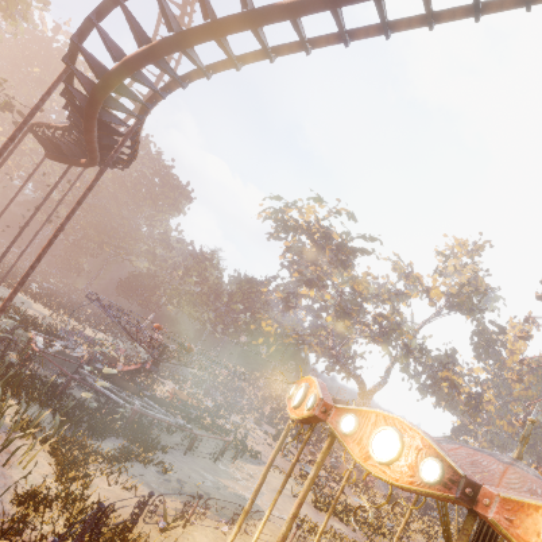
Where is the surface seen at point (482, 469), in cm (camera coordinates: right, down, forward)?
(299, 282, 560)

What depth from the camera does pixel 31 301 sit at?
126 ft

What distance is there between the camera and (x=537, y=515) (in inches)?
132

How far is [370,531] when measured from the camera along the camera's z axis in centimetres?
2035

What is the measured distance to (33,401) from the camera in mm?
16696

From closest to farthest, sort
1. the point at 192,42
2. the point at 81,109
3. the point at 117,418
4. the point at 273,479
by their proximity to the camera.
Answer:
the point at 192,42 → the point at 81,109 → the point at 117,418 → the point at 273,479

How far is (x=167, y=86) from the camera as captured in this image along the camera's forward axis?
1221 cm

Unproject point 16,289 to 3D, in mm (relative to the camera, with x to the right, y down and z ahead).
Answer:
(-6681, 555, 12619)

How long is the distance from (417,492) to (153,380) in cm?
3110

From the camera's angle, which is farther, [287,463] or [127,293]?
[127,293]

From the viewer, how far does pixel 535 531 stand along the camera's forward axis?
131 inches

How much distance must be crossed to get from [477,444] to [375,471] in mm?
77183

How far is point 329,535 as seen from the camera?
16881 millimetres

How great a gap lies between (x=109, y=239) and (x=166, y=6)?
71.8 metres

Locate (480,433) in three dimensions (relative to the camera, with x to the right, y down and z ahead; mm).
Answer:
(35965, 27847, 67998)

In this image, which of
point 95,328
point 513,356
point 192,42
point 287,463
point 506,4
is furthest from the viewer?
point 513,356

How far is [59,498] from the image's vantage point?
1065cm

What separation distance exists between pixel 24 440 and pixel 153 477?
13.5 ft

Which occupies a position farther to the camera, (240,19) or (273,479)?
(273,479)

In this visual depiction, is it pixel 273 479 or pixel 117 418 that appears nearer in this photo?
pixel 117 418

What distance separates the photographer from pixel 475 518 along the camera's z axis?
3.71m

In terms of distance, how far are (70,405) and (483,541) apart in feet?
49.3

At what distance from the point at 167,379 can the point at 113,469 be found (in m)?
27.4
